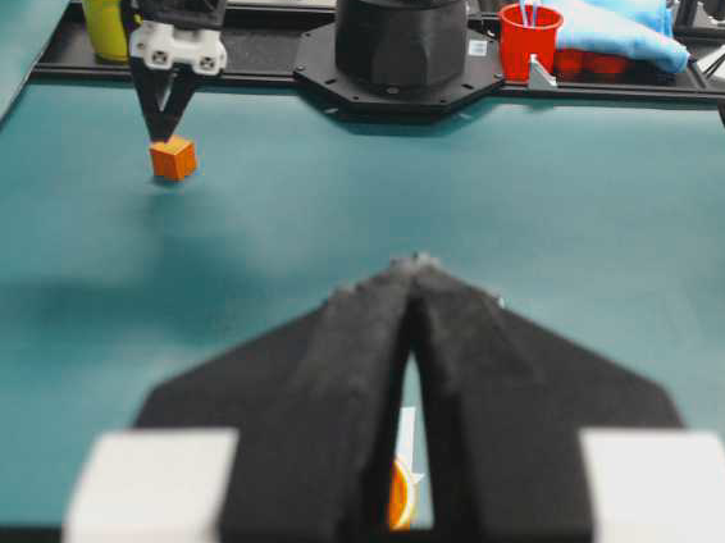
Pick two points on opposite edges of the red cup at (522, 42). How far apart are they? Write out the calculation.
True span ~ 5.3 cm
Opposite edges: (501, 42), (555, 42)
Span in the image = 555 - 501 = 54 px
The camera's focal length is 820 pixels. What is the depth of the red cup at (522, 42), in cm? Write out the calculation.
Depth = focal length * true span / span in the image = 820 * 5.3 / 54 = 80.5 cm
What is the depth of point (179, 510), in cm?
5.7
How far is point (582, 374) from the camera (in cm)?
7.3
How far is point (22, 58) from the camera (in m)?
0.758
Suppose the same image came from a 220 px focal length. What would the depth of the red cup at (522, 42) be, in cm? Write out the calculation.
Depth = focal length * true span / span in the image = 220 * 5.3 / 54 = 21.6 cm
